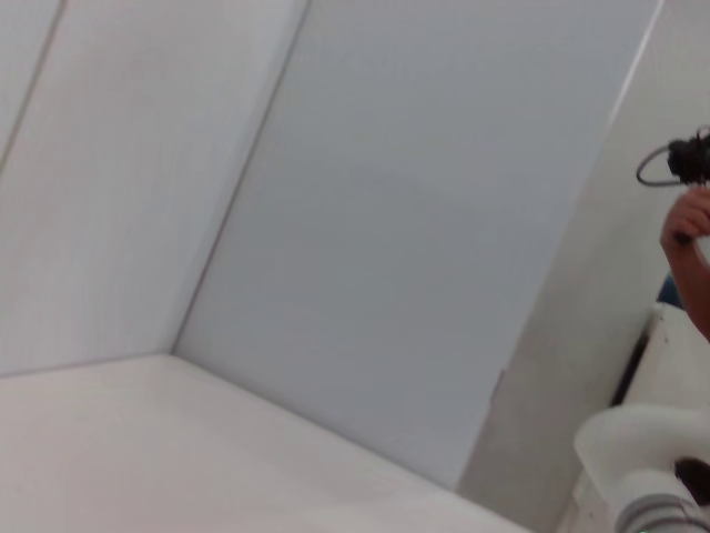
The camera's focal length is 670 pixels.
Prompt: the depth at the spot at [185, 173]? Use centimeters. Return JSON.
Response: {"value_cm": 72.0}

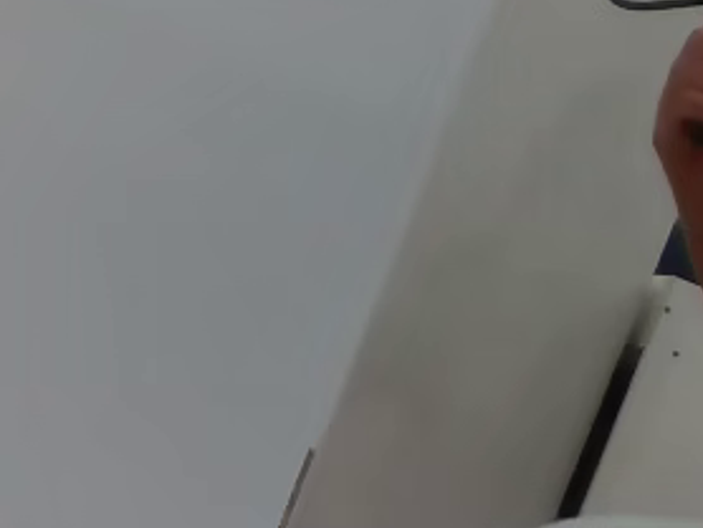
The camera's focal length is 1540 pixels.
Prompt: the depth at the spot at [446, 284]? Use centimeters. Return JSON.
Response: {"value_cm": 161.1}

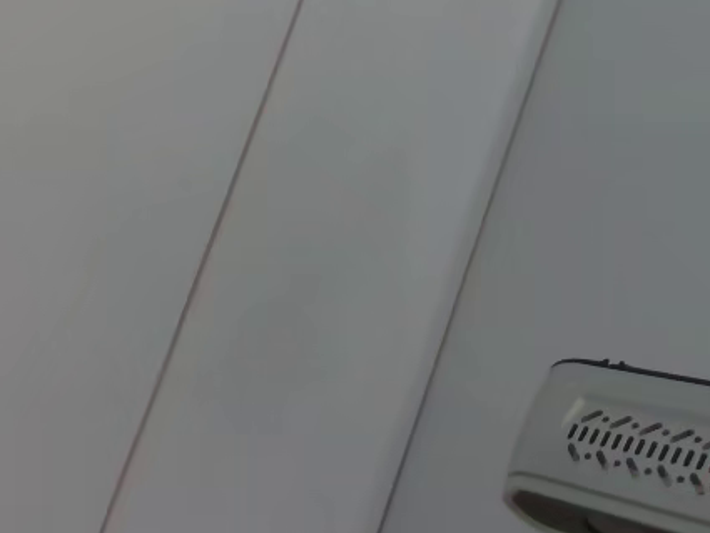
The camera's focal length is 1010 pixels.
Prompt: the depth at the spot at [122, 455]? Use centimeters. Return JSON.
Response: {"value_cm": 58.6}

